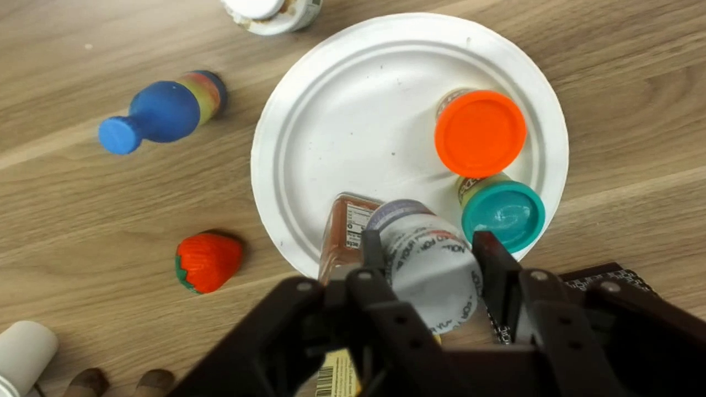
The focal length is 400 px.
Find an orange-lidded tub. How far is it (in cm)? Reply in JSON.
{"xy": [480, 133], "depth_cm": 23.3}
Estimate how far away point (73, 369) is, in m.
0.400
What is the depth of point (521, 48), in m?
0.263
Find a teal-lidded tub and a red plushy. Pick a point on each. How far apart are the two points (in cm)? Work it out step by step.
Teal-lidded tub: pixel (503, 215), depth ~ 25.6 cm
Red plushy: pixel (208, 262), depth ~ 29.7 cm
Offset across the image ~ 20.4 cm
Depth offset = 29.7 - 25.6 = 4.1 cm
Straight-line distance = sqrt(offset across the image**2 + depth offset**2) = sqrt(20.4**2 + 4.1**2) = 20.8 cm
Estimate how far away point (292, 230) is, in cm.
30.3
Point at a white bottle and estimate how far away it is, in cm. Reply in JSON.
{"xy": [436, 275], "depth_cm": 15.2}
